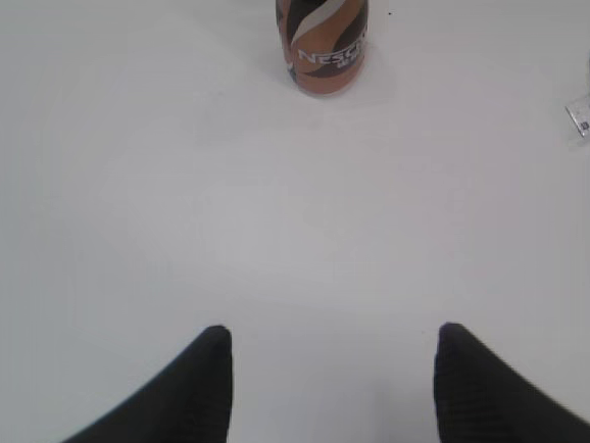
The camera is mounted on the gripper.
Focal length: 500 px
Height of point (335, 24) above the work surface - 9 centimetres
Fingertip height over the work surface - 24 centimetres
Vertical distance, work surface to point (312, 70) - 4 centimetres
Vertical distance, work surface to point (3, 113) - 0 centimetres
